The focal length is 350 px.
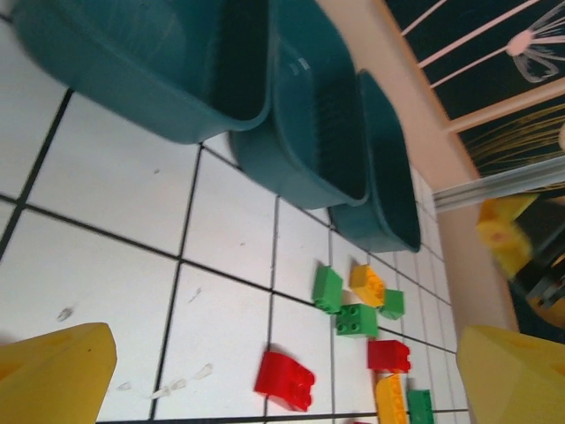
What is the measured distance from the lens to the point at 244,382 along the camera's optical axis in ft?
0.861

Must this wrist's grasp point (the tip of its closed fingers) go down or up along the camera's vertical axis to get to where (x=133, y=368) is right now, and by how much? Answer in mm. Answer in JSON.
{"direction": "down", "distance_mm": 56}

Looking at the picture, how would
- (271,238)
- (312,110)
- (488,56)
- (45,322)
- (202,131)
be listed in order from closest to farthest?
(45,322), (202,131), (271,238), (312,110), (488,56)

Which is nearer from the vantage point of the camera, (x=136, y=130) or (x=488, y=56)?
(x=136, y=130)

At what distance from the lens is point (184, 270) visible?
24.6 centimetres

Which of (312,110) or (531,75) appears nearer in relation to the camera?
(312,110)

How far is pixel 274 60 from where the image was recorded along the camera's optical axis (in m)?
0.285

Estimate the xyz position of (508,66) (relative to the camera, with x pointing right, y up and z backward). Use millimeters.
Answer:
(367, 238, -558)

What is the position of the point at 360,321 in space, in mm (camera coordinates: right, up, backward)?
(83, -113, -364)

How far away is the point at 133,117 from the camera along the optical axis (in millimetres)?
228

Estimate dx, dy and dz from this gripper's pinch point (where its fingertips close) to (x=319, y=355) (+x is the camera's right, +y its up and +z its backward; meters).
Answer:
(0.036, -0.105, -0.249)

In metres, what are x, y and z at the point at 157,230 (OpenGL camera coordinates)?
(-0.084, -0.011, -0.238)

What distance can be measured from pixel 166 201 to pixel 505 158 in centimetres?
79.3

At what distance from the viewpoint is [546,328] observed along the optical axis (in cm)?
68.9

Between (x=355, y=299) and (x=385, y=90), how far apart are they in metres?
0.381

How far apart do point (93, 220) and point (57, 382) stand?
0.151 m

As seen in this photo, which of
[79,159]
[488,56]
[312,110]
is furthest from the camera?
[488,56]

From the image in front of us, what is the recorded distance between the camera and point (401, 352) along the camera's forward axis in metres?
0.406

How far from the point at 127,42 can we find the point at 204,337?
0.220 m

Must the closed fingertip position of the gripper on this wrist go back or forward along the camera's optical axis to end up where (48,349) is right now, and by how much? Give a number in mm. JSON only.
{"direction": "back", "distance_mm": 19}

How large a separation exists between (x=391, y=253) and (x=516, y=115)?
37.7 centimetres

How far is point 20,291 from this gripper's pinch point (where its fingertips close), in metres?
0.149

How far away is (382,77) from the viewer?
586 mm

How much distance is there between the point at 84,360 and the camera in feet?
0.266

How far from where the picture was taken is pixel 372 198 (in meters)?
0.378

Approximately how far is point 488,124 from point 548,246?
43.8 cm

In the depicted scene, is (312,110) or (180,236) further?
(312,110)
